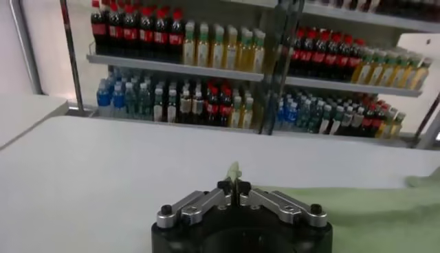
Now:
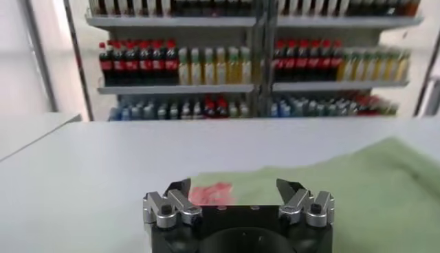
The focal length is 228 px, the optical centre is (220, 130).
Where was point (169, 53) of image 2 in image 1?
[175, 25]
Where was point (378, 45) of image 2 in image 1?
[397, 48]
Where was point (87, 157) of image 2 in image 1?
[78, 186]
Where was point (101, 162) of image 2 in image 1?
[98, 200]
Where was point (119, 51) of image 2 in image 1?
[116, 15]
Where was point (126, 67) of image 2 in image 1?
[123, 35]
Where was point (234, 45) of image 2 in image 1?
[247, 26]
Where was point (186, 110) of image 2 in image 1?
[186, 92]
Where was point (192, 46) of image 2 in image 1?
[200, 20]
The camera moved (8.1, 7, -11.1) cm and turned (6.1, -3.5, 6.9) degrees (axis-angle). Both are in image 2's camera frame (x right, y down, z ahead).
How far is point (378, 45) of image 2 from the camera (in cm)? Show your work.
Same point in image 1: (397, 48)
Lens distortion: small
With the camera's turn undone = (397, 48) rotated by (-6.1, 3.5, -6.9) degrees = (403, 50)
Disparity in x = 403 − 378 = 25 px
Pixels from centre = 403 − 220 = 183 px
Depth = (focal length × move right − pixels from centre × move ahead) ÷ disparity = (228 × 8.1 − 183 × (-11.1)) ÷ 25 = (1846.8 − (-2031.3)) ÷ 25 = 3878.1 ÷ 25 = 155.1 cm
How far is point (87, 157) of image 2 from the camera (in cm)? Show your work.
Same point in image 1: (78, 186)
Lens distortion: small
With the camera's turn undone = (78, 186) rotated by (-6.1, 3.5, -6.9) degrees = (101, 226)
Disparity in y = 226 − 157 = 69 px
Pixels from centre = 226 − 130 = 96 px
Depth = (focal length × move down − pixels from centre × move ahead) ÷ disparity = (228 × 7 − 96 × (-11.1)) ÷ 69 = (1596 − (-1065.6)) ÷ 69 = 2661.6 ÷ 69 = 38.6 cm
